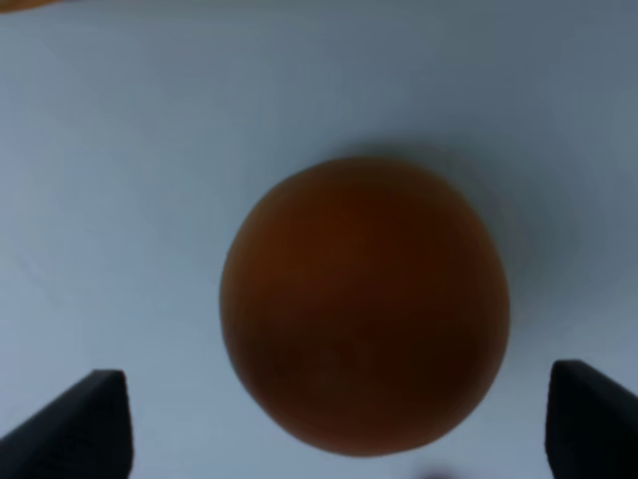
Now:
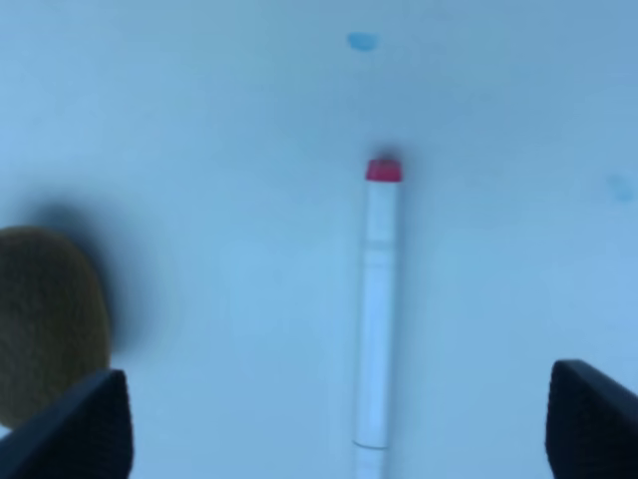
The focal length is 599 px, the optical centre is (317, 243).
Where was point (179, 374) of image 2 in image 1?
out of view
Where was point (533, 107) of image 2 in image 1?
out of view
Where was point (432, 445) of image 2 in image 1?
out of view
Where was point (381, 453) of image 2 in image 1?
out of view
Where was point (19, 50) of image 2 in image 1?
[28, 296]
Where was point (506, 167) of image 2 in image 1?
out of view
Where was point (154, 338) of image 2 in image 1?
out of view
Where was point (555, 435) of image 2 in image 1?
on the gripper
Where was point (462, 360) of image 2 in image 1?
out of view
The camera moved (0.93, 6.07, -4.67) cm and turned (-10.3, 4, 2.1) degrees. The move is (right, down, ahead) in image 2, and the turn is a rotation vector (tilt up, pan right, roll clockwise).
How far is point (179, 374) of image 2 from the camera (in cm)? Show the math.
Same point in image 1: out of view, so can't triangulate
Depth by eye: about 27.7 cm
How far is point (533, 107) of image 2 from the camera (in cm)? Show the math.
Same point in image 1: out of view, so can't triangulate
Depth by eye: about 22.7 cm
